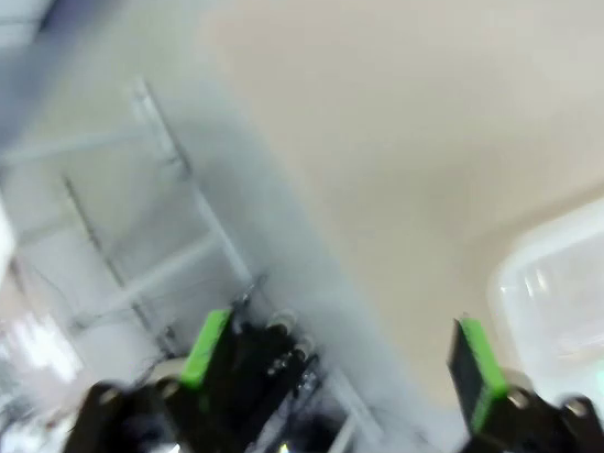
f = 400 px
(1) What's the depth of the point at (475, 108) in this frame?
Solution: 13.4 in
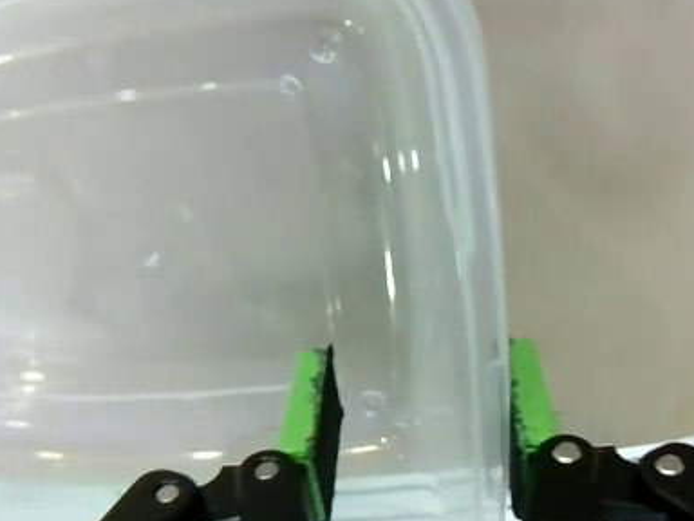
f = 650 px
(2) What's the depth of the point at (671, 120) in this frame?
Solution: 7.3 in
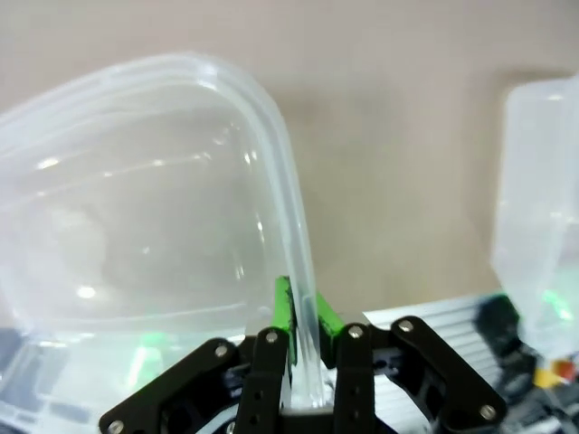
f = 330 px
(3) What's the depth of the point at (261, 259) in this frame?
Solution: 8.5 in
